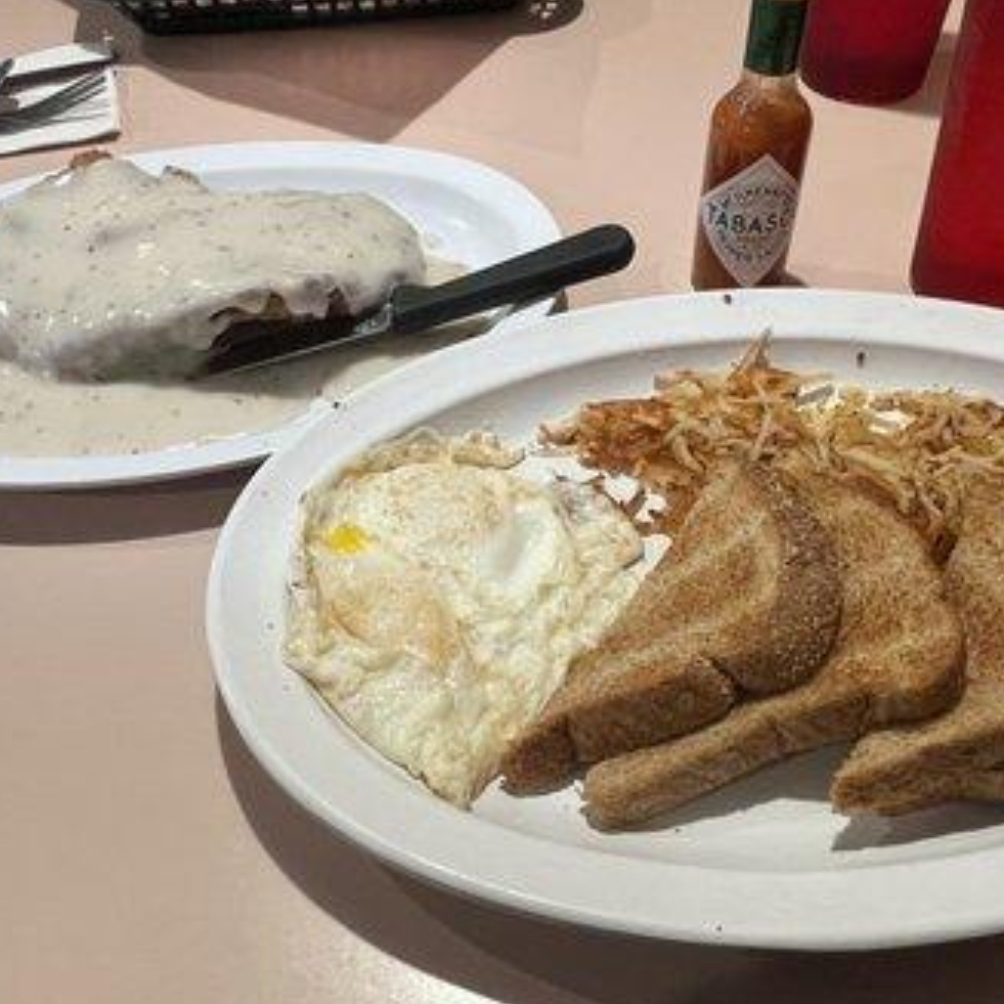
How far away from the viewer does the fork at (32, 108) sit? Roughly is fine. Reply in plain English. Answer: 26 in.
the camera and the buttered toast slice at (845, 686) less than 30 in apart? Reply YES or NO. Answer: YES.
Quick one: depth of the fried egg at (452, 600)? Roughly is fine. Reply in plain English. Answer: It's about 18 in away.
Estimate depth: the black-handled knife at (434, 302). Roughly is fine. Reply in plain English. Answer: Roughly 21 in.
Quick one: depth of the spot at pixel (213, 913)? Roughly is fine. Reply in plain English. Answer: I'd say 16 in.
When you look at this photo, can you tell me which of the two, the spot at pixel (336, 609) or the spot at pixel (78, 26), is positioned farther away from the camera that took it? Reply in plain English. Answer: The spot at pixel (78, 26) is farther.
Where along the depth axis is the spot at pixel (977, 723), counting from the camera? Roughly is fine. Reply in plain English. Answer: Roughly 16 in.
